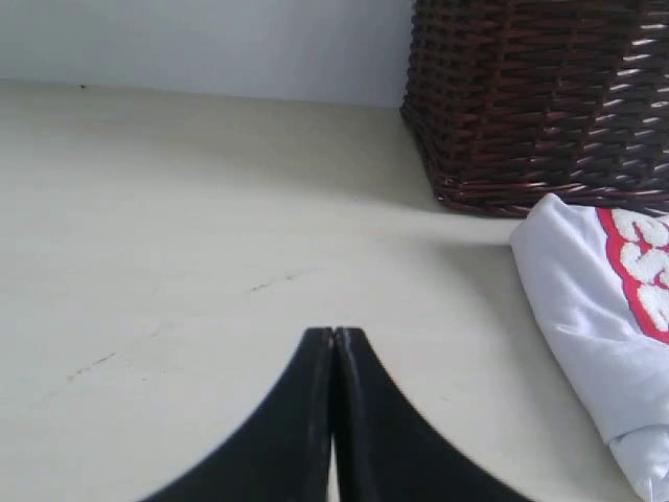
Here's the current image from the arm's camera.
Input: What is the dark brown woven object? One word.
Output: Basket
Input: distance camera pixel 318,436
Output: 7.4cm.
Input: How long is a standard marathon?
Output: About 42.2 kilometres
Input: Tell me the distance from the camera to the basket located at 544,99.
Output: 39.3cm.
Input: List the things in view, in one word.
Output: basket,cloth,table,gripper
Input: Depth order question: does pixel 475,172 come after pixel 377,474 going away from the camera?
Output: Yep.
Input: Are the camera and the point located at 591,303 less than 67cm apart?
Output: Yep.
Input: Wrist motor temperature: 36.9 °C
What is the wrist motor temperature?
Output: 36.9 °C
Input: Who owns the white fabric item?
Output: I can't tell who owns it from the photo.
